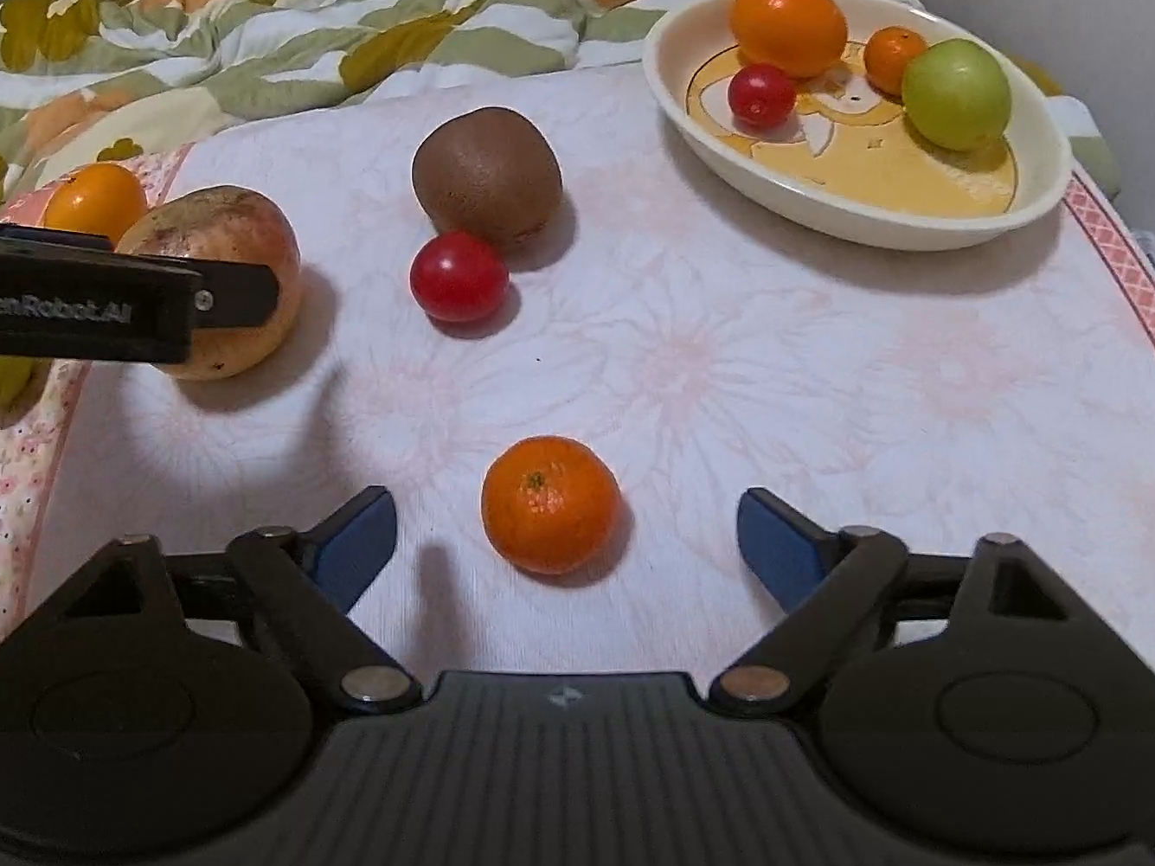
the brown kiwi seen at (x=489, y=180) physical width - 5.1 cm.
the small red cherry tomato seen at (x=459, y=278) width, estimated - 3.2 cm.
